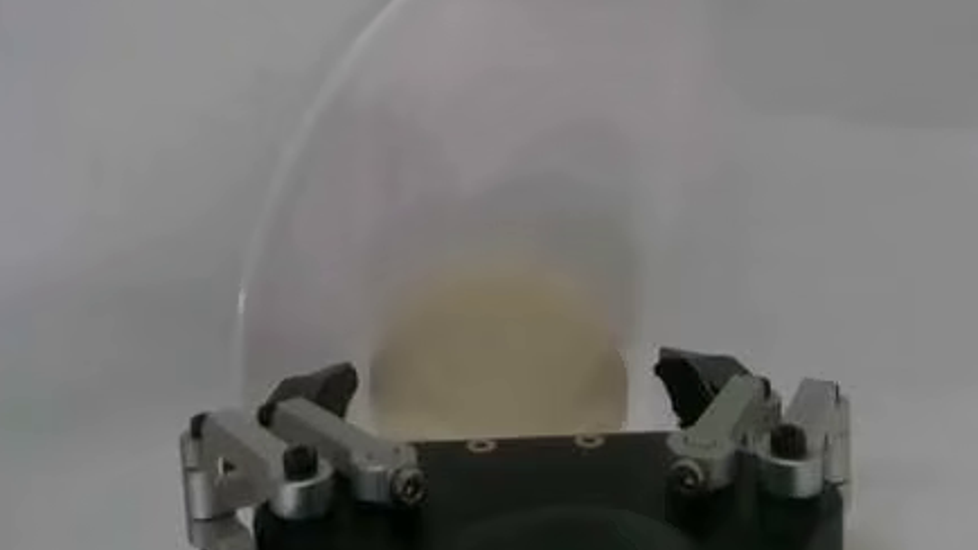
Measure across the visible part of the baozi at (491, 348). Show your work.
Actual span ≈ 7.8 cm
Edges: (375, 353), (616, 343)
Span in pixels = √((616 − 375)² + (353 − 343)²) = 241 px
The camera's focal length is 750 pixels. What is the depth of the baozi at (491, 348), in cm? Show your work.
Distance from the camera = focal length × actual span ÷ span in pixels = 750 × 7.8 ÷ 241 = 24.3 cm
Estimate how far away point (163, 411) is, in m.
0.233
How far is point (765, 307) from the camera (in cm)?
24.7
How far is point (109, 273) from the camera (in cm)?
22.9
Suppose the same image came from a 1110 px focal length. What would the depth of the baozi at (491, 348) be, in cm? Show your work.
Distance from the camera = focal length × actual span ÷ span in pixels = 1110 × 7.8 ÷ 241 = 35.9 cm
